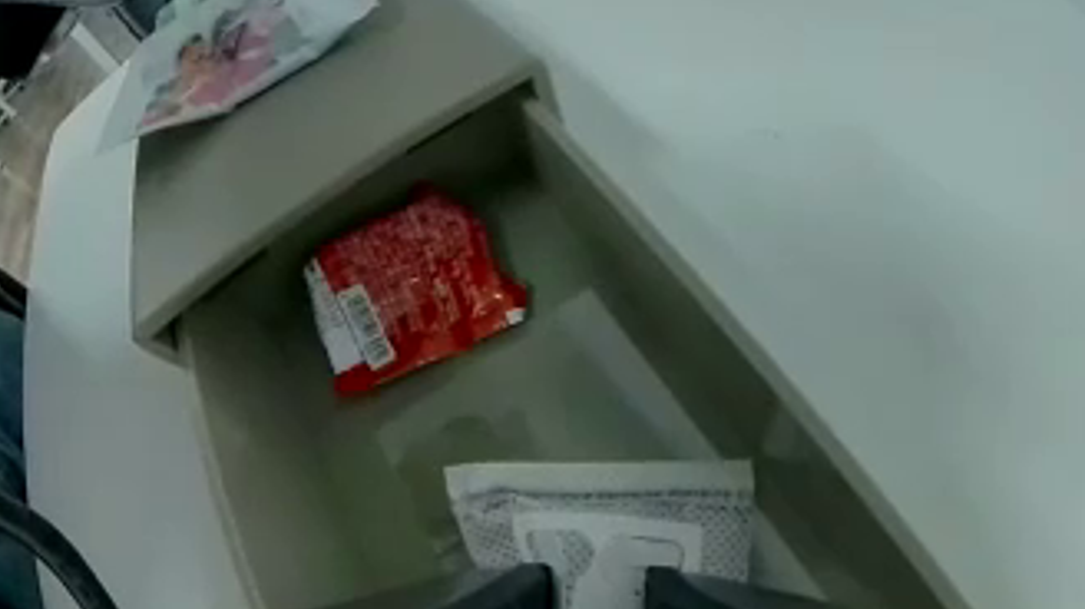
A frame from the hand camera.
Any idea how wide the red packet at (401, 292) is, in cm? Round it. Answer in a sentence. The real width of the red packet at (401, 292) is roughly 5 cm.
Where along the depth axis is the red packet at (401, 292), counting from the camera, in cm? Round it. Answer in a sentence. In this image, the depth of the red packet at (401, 292) is roughly 13 cm.
